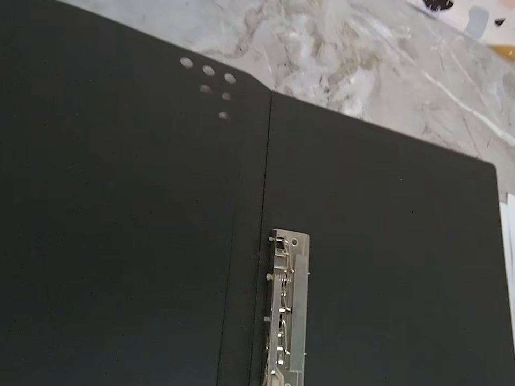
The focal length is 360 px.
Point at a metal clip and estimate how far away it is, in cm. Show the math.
Position in the image: (292, 244)
Endpoints: (266, 314), (306, 316)
Size in the image = √((306 - 266)² + (316 - 314)²) = 40 px
Physical size ≈ 2.7 cm
Distance = focal length · physical size / size in the image = 360 · 2.7 / 40 = 24.3 cm
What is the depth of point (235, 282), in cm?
21.6
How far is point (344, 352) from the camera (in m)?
0.239
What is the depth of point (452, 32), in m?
0.411
